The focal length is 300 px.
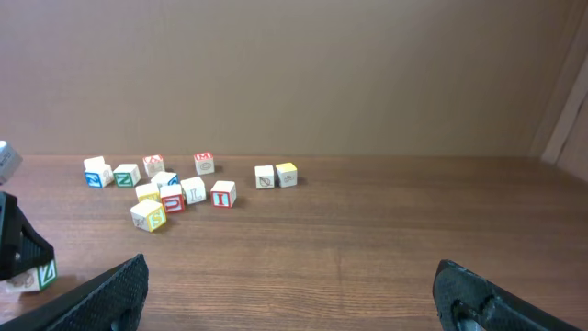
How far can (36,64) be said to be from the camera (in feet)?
1.831

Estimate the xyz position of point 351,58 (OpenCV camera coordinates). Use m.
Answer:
(0.113, -0.198, 0.555)

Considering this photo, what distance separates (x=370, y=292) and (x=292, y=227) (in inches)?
5.45

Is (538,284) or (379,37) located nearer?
(538,284)

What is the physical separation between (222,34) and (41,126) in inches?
16.94

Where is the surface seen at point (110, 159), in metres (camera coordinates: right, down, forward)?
(-0.375, -0.011, 0.615)

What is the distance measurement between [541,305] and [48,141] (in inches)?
33.84

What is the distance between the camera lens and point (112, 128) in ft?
2.018

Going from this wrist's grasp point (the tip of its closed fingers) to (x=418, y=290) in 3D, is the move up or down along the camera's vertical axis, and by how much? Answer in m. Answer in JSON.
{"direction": "down", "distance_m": 0.100}

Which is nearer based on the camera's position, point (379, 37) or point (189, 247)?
point (189, 247)

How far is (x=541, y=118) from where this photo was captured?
0.602 m

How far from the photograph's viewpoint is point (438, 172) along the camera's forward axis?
1.869 feet

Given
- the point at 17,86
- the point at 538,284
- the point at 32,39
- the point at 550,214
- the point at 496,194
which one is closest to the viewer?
the point at 538,284

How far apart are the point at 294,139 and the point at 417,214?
289mm

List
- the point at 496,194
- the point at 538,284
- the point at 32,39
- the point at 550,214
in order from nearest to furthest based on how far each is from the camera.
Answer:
1. the point at 538,284
2. the point at 550,214
3. the point at 496,194
4. the point at 32,39

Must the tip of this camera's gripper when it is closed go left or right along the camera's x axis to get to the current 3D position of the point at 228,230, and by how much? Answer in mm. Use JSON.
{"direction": "left", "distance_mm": 86}

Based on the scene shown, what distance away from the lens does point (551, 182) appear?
1.768ft

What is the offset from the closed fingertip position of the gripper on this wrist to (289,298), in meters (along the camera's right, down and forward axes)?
(-0.001, 0.104, 0.213)

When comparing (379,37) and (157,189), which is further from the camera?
(379,37)

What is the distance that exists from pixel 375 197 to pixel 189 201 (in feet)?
0.971

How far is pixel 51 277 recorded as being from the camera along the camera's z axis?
321 millimetres

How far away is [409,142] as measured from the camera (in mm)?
631

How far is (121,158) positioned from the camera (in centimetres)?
62.0

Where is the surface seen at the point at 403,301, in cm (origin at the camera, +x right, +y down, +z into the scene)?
(11.6, 14.1, 30.6)

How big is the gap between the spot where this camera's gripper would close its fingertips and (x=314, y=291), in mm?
244

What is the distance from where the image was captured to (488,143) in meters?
0.630

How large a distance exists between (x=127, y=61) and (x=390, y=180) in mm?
537
